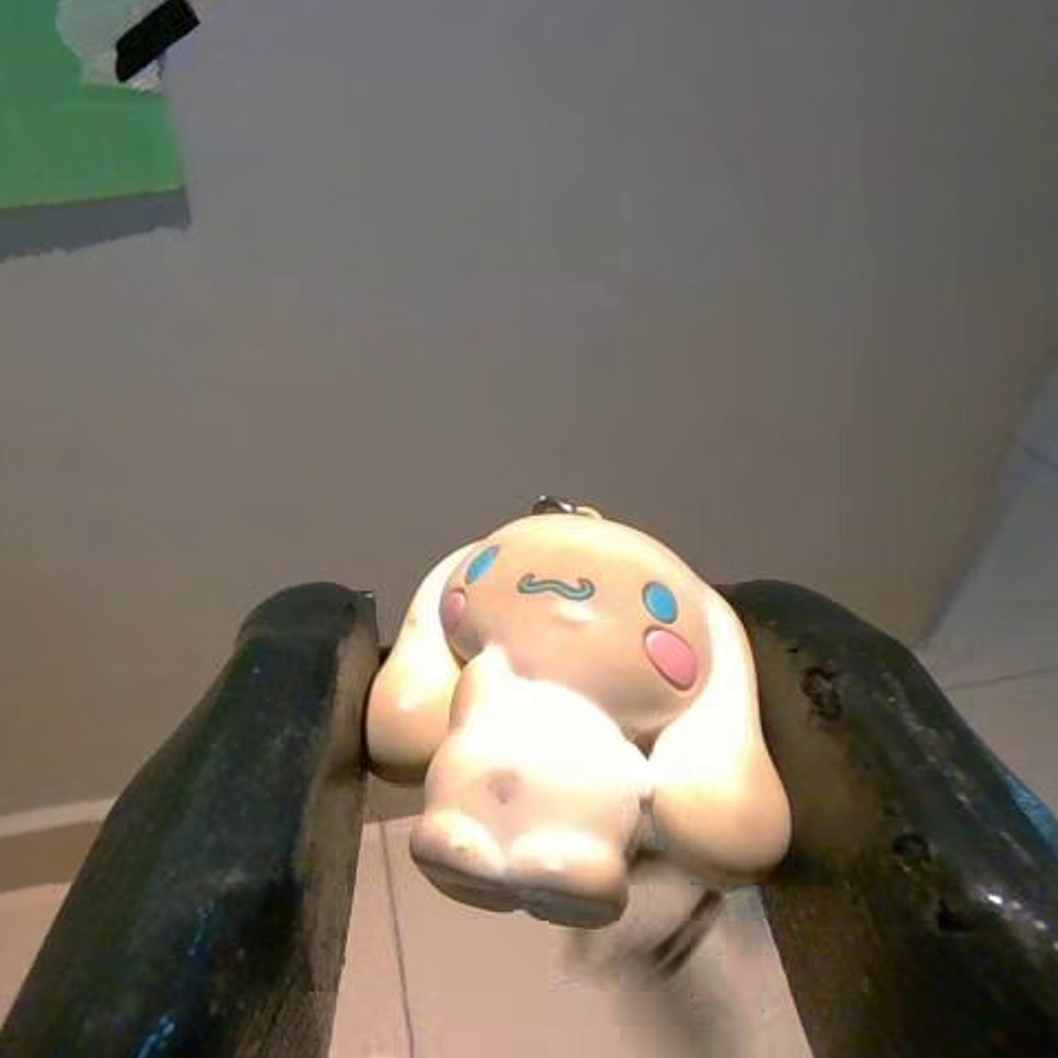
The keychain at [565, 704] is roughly 3.8 cm across.
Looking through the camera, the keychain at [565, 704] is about 7.7 cm away.
